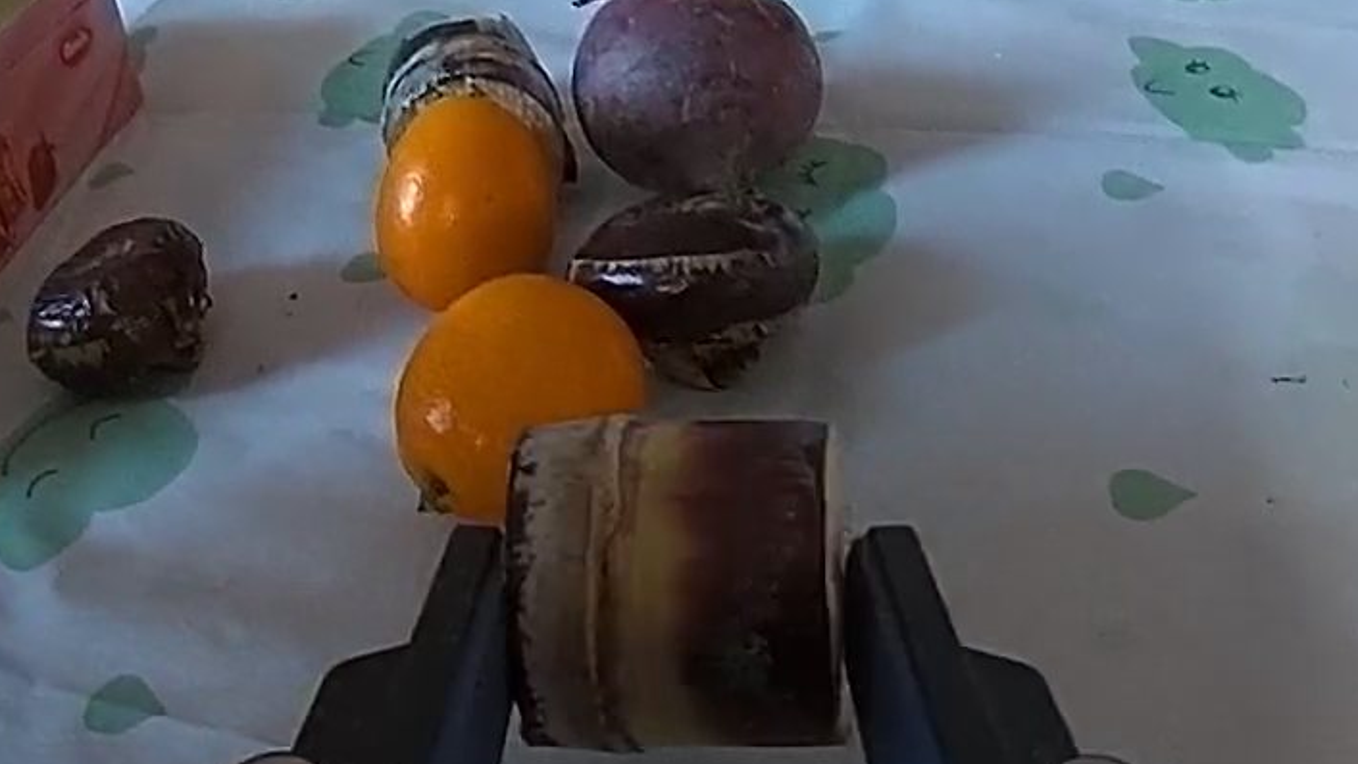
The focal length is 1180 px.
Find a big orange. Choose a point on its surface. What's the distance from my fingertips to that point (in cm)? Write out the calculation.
Where the fingertips would meet: pixel (683, 580), depth ≈ 12.9 cm
Big orange: pixel (526, 351), depth ≈ 17.0 cm
Ahead = object depth − fingertip depth = 17.0 − 12.9 = 4.1 cm
Right of the fingertips ≈ -2.3 cm
Down from the fingertips ≈ -2.3 cm
Straight-line distance = √(ahead² + right² + down²) = √(4.1² + (-2.3)² + (-2.3)²) = 5.2 cm
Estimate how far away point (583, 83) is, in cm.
24.0
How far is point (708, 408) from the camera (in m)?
0.198
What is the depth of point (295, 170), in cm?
27.9
